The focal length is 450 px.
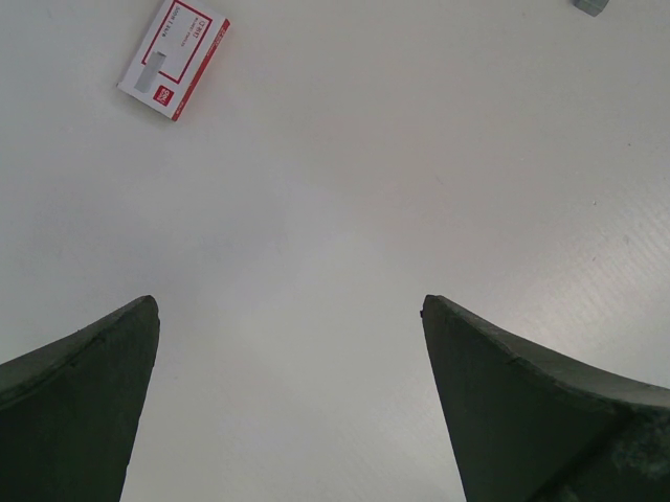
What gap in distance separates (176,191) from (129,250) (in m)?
0.05

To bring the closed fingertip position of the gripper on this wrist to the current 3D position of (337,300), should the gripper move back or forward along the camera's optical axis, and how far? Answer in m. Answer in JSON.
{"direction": "forward", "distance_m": 0.127}

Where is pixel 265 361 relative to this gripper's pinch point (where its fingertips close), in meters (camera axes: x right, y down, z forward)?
(-0.029, 0.050, 0.129)

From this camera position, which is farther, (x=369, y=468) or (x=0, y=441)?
(x=369, y=468)

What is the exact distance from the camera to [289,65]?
0.27m

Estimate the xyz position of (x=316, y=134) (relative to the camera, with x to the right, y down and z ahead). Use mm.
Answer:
(-12, -70, 273)

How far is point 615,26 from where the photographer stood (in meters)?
0.27

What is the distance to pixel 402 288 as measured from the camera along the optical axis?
0.28m

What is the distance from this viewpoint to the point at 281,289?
0.906 feet

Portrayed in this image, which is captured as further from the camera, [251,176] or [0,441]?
[251,176]

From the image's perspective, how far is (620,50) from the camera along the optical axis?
26.8 cm

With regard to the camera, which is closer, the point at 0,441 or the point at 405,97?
the point at 0,441

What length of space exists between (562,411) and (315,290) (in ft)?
0.67

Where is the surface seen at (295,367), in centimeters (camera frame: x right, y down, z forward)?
(-2.5, 7.2, 27.8)

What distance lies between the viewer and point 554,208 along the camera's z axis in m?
0.27

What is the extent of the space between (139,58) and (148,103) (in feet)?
0.09

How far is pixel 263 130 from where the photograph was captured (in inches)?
10.75

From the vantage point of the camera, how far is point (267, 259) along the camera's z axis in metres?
0.28

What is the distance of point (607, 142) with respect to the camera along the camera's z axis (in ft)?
0.89

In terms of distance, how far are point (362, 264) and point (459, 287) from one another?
0.06 metres

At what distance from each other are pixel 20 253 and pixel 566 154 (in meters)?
0.34

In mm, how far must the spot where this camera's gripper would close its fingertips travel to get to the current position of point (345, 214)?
133

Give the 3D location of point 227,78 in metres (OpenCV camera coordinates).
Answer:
(-0.066, -0.106, 0.273)

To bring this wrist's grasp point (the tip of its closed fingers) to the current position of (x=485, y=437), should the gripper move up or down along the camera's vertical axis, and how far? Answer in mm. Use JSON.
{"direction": "down", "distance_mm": 24}

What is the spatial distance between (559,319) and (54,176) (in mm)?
324
